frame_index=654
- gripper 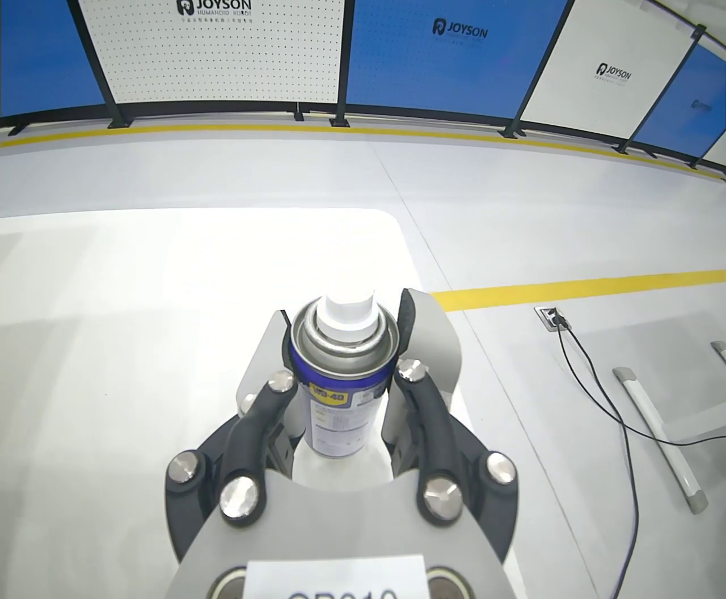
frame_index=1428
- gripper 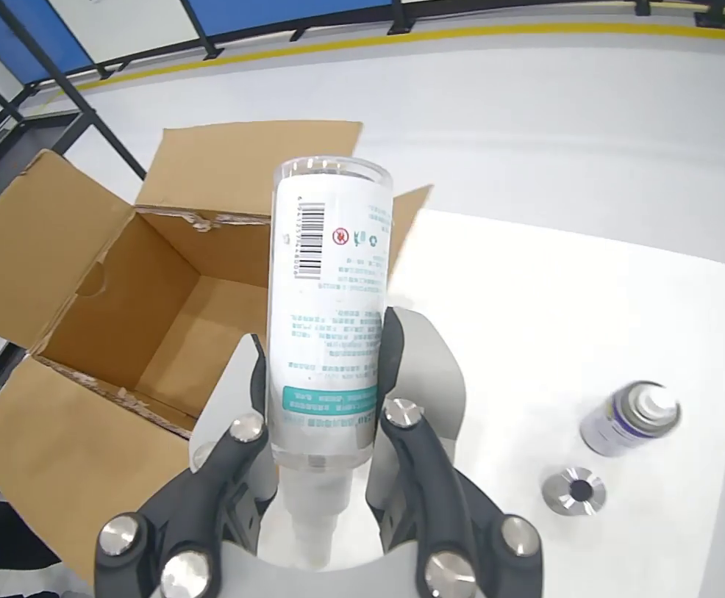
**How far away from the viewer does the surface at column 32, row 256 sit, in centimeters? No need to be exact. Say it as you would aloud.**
thirty-nine centimetres

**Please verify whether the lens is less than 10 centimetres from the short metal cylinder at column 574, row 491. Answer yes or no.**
no

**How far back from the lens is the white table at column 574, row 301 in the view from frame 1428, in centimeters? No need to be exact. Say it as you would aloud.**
forty-three centimetres

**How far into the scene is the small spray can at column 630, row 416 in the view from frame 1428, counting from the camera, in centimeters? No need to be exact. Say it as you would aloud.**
twenty-seven centimetres

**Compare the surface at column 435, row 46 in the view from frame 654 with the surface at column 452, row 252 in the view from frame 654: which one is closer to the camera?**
the surface at column 452, row 252 in the view from frame 654

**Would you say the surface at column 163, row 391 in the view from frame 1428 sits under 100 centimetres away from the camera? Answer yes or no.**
yes

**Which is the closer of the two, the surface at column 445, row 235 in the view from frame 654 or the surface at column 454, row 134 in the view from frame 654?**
the surface at column 445, row 235 in the view from frame 654

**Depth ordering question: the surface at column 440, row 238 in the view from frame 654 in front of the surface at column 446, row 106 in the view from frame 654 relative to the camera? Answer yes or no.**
yes

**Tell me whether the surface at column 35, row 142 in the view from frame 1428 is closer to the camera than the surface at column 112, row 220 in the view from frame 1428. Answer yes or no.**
no

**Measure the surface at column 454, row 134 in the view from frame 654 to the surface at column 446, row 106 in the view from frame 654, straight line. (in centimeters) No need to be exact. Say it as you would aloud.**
twenty-five centimetres

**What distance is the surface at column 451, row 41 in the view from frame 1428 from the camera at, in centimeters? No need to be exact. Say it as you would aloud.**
one hundred ninety-seven centimetres

